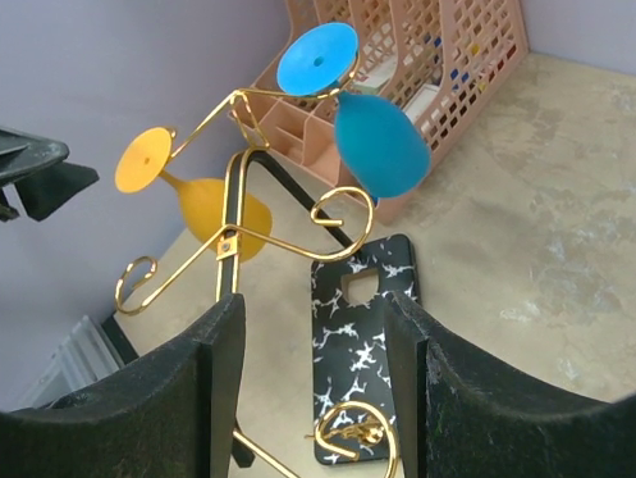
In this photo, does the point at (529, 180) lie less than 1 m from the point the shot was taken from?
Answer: Yes.
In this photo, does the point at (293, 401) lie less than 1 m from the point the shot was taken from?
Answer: Yes.
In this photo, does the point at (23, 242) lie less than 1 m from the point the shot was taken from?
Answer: Yes.
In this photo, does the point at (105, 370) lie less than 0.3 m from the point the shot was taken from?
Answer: No.
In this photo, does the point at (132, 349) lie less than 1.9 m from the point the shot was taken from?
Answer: Yes.
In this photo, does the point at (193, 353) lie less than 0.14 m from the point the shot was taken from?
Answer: Yes.
